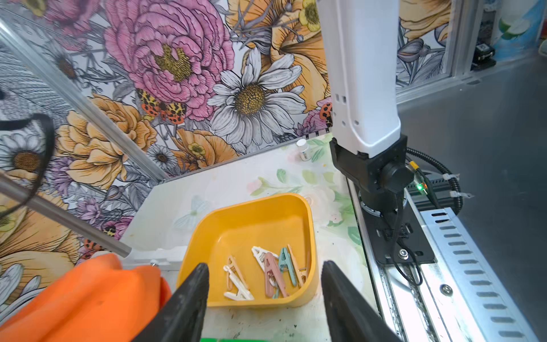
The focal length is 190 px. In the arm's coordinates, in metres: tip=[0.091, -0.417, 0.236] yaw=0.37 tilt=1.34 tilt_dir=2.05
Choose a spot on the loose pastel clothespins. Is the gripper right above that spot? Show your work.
Loose pastel clothespins: at (271, 275)
Going straight down, the gripper lands: below the picture
Offset right in the picture: about -0.095 m
Offset up in the picture: about 0.088 m
Picture right, in the arm's axes = (cos(yaw), sin(yaw)) = (cos(0.37), sin(0.37)) = (0.932, 0.362)
Picture up, in the arm's axes = (-sin(yaw), cos(yaw)) = (-0.362, 0.932)
Move = offset right * picture right + offset up * picture up = -0.095 * (0.932, 0.362) + 0.088 * (-0.362, 0.932) = (-0.120, 0.048) m
Goal = tip + move = (0.091, -0.417) + (-0.120, 0.048) = (-0.029, -0.369) m
Distance to move = sqrt((-0.120)^2 + 0.048^2) = 0.129 m
Lined up (within 0.02 m)? 0.129 >= 0.02, so no
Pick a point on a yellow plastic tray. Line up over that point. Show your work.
Yellow plastic tray: at (251, 213)
Going straight down, the gripper lands: below the picture
Offset right in the picture: about -0.127 m
Offset up in the picture: about 0.201 m
Picture right, in the arm's axes = (cos(yaw), sin(yaw)) = (cos(0.37), sin(0.37)) = (0.932, 0.362)
Picture up, in the arm's axes = (-sin(yaw), cos(yaw)) = (-0.362, 0.932)
Move = offset right * picture right + offset up * picture up = -0.127 * (0.932, 0.362) + 0.201 * (-0.362, 0.932) = (-0.191, 0.141) m
Goal = tip + move = (0.091, -0.417) + (-0.191, 0.141) = (-0.100, -0.276) m
Distance to move = sqrt((-0.191)^2 + 0.141^2) = 0.237 m
Lined up to begin with (within 0.02 m)? 0.237 >= 0.02, so no
